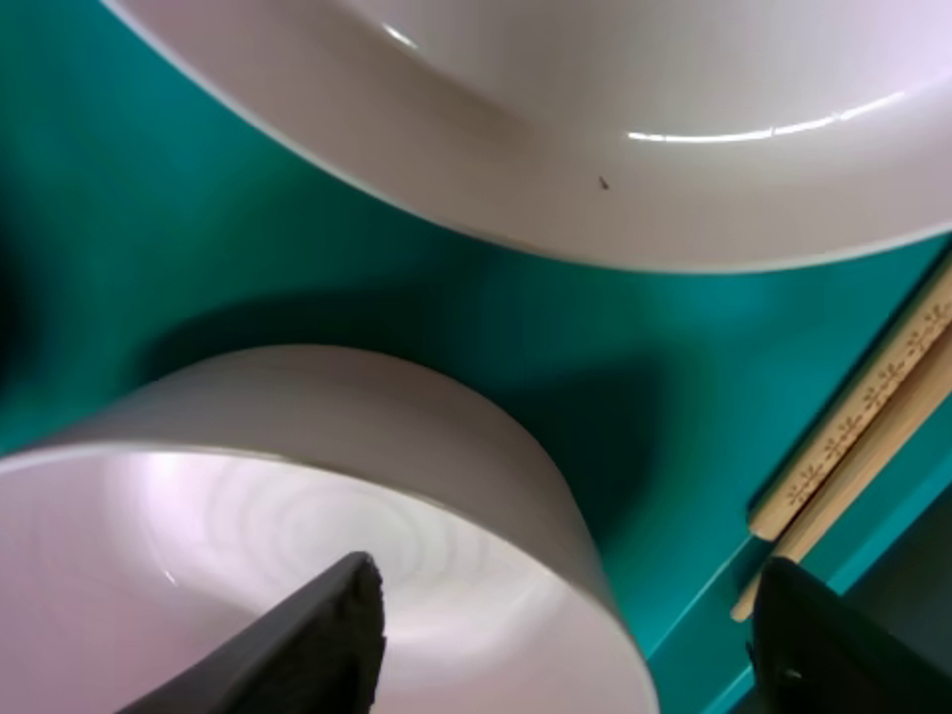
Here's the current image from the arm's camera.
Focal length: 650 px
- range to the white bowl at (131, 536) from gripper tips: 9.2 centimetres
